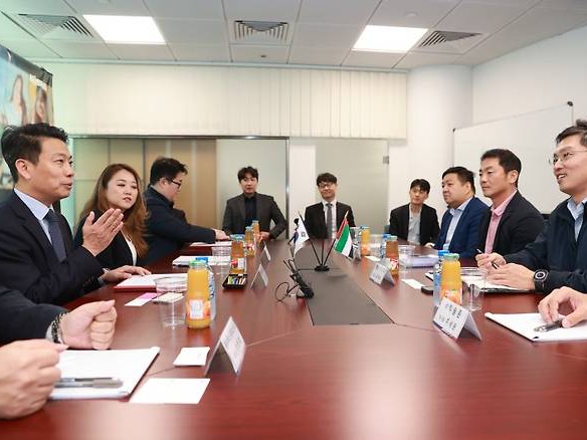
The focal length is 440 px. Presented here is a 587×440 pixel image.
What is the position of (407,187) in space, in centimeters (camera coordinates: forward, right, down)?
(595, 156, -45)

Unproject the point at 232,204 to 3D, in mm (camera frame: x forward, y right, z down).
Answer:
(4906, -678, -174)

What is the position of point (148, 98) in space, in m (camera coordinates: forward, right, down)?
(5.46, -1.80, -1.50)

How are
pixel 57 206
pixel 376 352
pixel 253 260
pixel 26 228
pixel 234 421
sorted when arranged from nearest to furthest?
1. pixel 234 421
2. pixel 376 352
3. pixel 26 228
4. pixel 253 260
5. pixel 57 206

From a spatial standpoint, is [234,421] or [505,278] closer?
[234,421]

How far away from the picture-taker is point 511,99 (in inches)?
198

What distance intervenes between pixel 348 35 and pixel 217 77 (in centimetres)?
181

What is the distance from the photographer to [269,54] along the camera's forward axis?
515 centimetres

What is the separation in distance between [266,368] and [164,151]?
199 inches

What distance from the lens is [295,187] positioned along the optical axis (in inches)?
229

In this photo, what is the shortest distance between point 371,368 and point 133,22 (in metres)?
4.31

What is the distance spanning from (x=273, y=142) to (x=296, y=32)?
5.33 ft

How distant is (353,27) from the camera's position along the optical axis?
14.1ft

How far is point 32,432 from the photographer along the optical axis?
0.74 metres

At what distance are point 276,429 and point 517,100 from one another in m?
5.22

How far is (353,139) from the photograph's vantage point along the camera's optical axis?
5898 millimetres

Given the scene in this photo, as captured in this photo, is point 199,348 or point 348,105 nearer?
point 199,348

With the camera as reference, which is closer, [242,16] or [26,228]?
[26,228]

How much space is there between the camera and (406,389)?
0.90 m

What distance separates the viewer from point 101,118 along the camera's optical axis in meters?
5.43

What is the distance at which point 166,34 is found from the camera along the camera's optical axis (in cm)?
452

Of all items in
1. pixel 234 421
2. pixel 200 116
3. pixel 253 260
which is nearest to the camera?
pixel 234 421

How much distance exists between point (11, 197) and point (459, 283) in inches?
65.7
